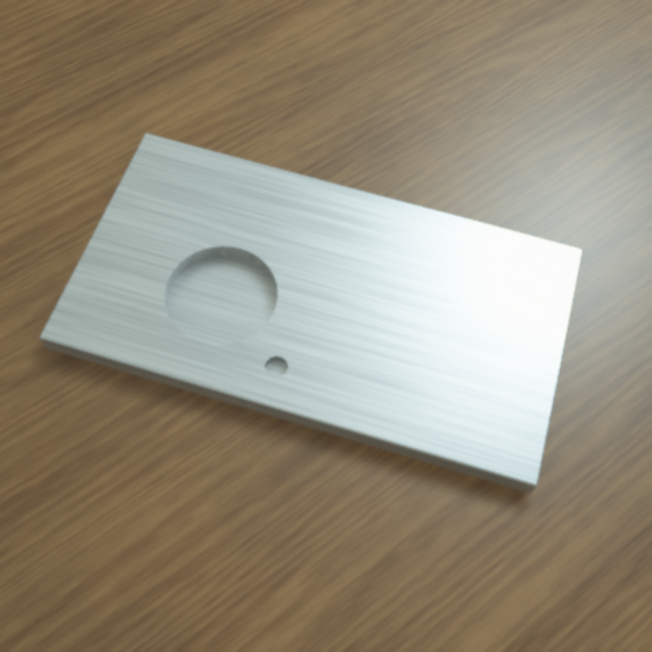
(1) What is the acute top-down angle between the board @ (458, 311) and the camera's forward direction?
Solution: roughly 76 degrees
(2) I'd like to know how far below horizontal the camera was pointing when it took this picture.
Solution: roughly 63 degrees
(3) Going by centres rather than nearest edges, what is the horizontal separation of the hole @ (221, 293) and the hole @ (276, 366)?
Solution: roughly 1.3 in
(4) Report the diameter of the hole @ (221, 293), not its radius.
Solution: roughly 1.5 in
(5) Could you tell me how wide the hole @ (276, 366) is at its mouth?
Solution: roughly 0.3 in
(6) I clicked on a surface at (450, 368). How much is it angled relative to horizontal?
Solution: roughly 0 degrees
